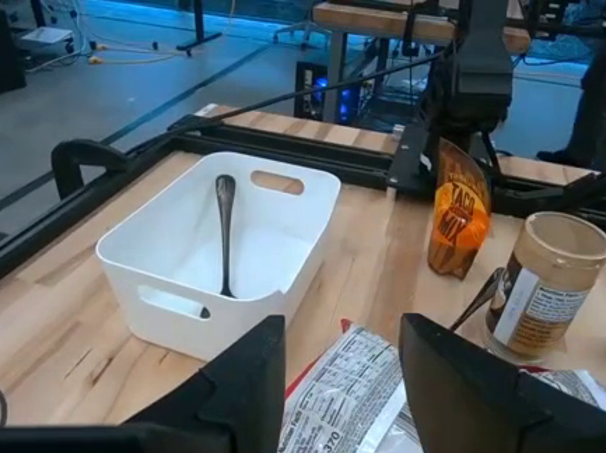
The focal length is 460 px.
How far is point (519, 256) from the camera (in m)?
0.33
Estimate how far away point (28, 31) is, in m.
3.68
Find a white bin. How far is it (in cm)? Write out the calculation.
Location: (160, 249)
Endpoints: (131, 329), (329, 174)
Span in pixels = √((329 - 131)² + (329 - 174)²) = 251 px
Physical span ≈ 22.2 cm
Depth = focal length × physical span / span in pixels = 460 × 22.2 / 251 = 40.7 cm
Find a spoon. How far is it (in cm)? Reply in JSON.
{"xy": [226, 183], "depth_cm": 45.8}
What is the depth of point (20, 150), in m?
2.46
